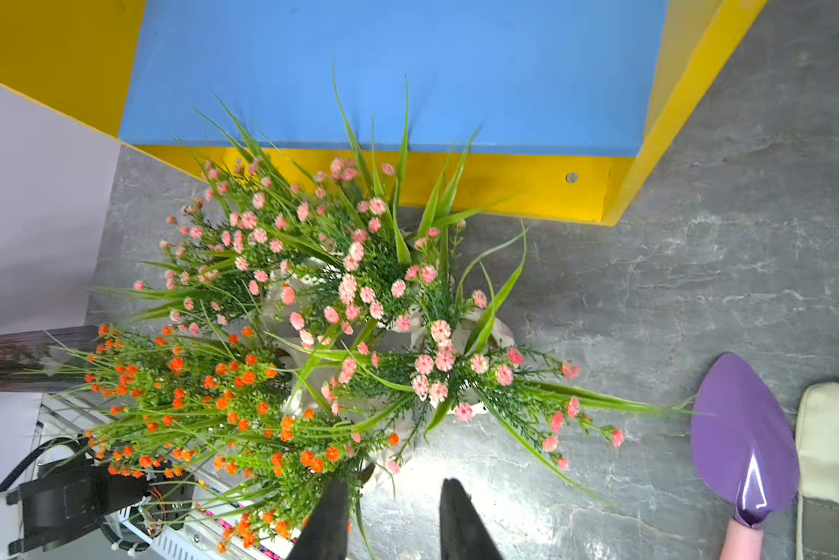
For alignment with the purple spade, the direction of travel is right.
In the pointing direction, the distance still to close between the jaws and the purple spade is 11.5 centimeters.
